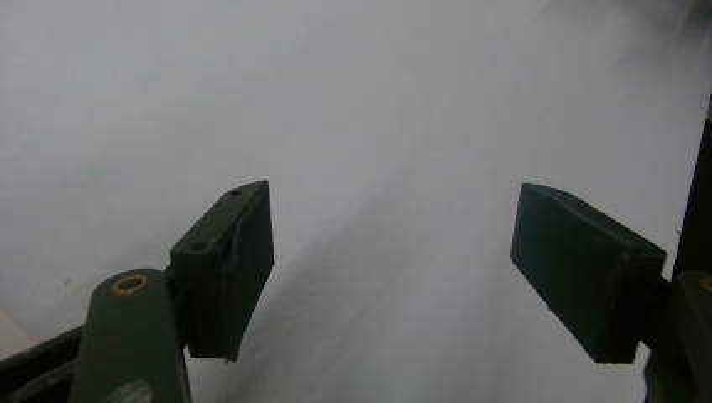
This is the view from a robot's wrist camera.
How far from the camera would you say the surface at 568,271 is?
0.080 m.
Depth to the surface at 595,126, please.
0.199 m.
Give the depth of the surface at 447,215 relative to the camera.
0.155 m.
